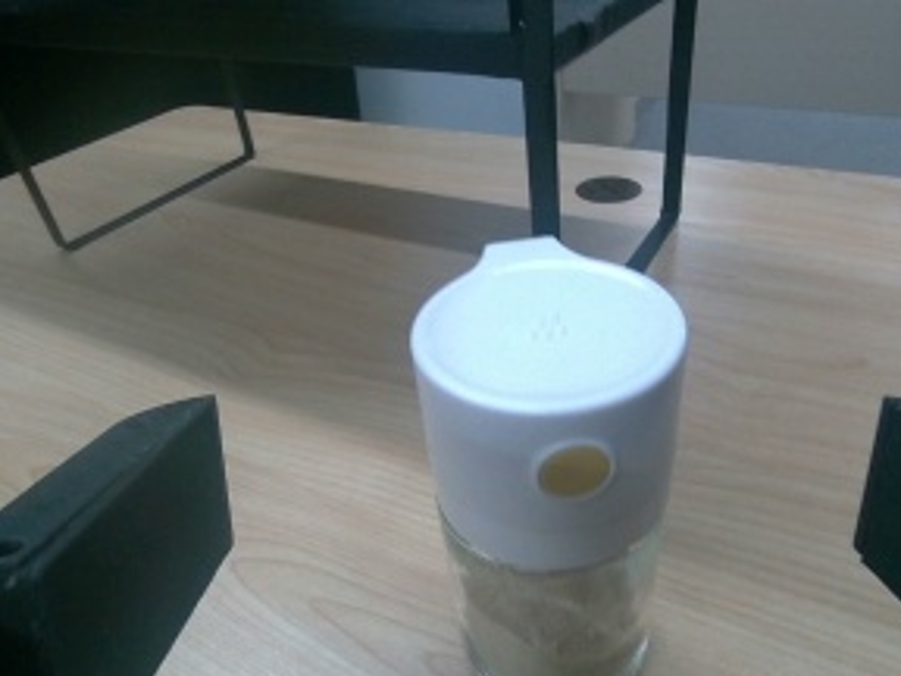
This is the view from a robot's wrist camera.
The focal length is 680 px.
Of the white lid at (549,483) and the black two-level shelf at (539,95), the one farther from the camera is the black two-level shelf.
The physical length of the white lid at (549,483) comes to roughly 0.090m.
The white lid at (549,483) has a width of 0.058m.
